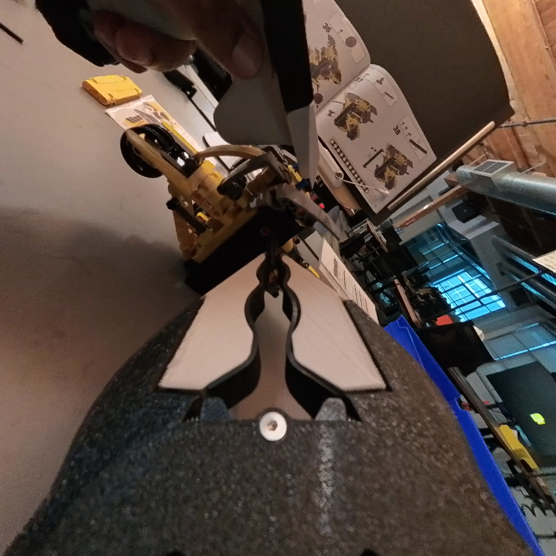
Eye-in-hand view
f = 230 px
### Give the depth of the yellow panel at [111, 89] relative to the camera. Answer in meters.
The camera sees the yellow panel at [111, 89] at a depth of 0.253 m.

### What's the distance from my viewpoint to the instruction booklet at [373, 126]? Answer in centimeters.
The distance from the camera to the instruction booklet at [373, 126] is 35.6 cm.

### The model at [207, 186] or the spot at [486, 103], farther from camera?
Of the model at [207, 186] and the spot at [486, 103], the more remote from the camera is the spot at [486, 103].

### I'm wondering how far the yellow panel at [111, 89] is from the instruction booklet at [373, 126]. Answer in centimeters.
Measured point to point, the instruction booklet at [373, 126] and the yellow panel at [111, 89] are 34.3 cm apart.

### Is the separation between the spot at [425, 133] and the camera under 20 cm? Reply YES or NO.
NO

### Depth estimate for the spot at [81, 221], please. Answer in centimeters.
The spot at [81, 221] appears at a camera distance of 16.1 cm.

